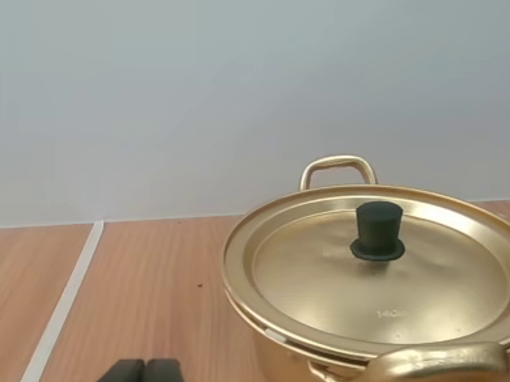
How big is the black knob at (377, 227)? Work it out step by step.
Physical size ≈ 3.1 cm
Opposite edges: (377, 200), (377, 260)
Size in pixels = 260 - 200 = 60 px
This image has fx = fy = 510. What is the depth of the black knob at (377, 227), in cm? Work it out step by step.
Distance from the camera = focal length · physical size / size in pixels = 510 · 3.1 / 60 = 26.4 cm
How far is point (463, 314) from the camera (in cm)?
23.2
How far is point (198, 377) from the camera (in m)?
0.32
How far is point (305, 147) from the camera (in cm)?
45.6
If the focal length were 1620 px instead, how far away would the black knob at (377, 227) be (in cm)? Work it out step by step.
Distance from the camera = focal length · physical size / size in pixels = 1620 · 3.1 / 60 = 83.7 cm
